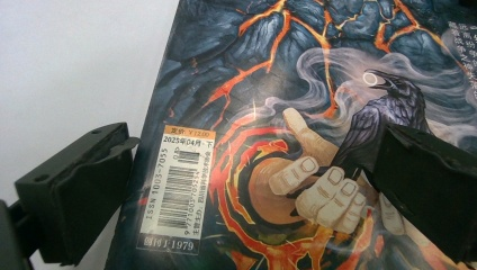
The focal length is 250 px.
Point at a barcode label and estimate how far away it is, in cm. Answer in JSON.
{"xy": [177, 188], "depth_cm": 7.9}
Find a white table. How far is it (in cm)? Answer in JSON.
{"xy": [73, 61], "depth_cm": 10.8}
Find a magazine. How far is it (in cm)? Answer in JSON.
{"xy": [315, 84], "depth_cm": 9.9}
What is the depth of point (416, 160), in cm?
7.0
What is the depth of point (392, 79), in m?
0.10
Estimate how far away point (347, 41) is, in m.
0.11
